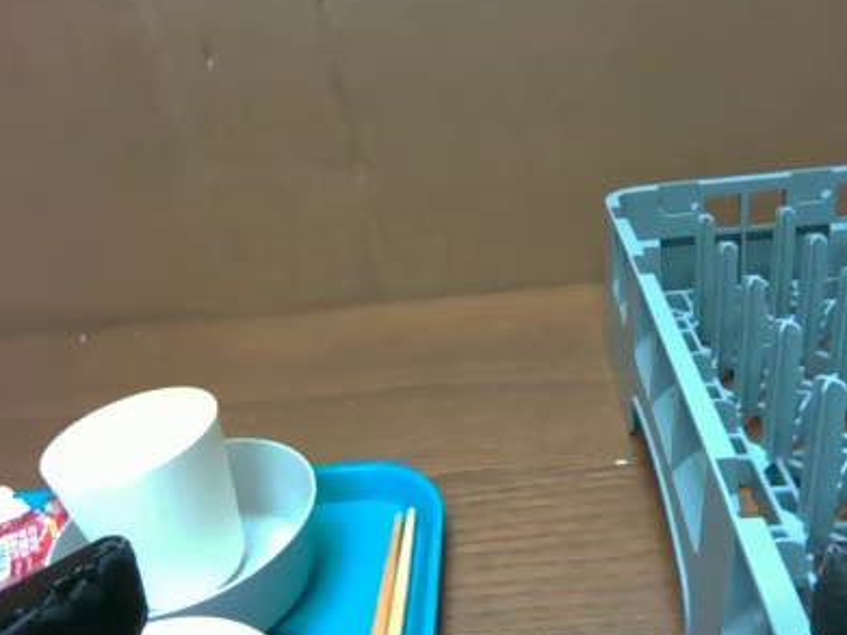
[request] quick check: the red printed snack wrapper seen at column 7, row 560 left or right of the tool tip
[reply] Left!
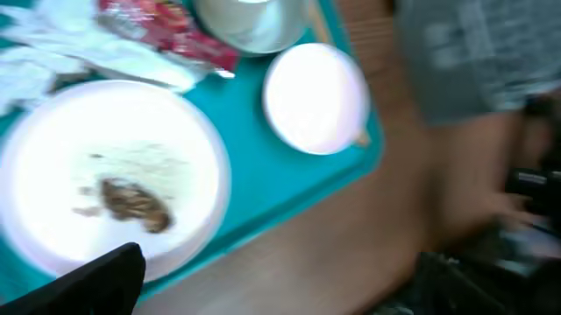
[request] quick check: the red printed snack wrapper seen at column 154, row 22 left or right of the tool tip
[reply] Left!
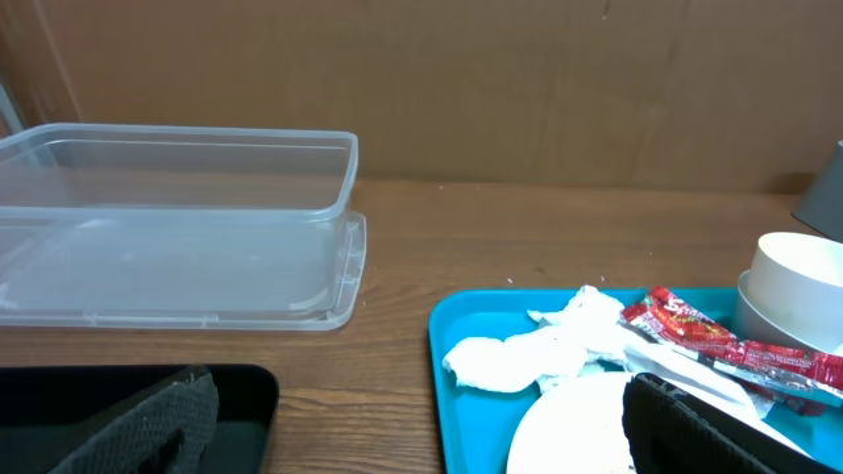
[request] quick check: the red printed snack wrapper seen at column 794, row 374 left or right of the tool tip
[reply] Right!
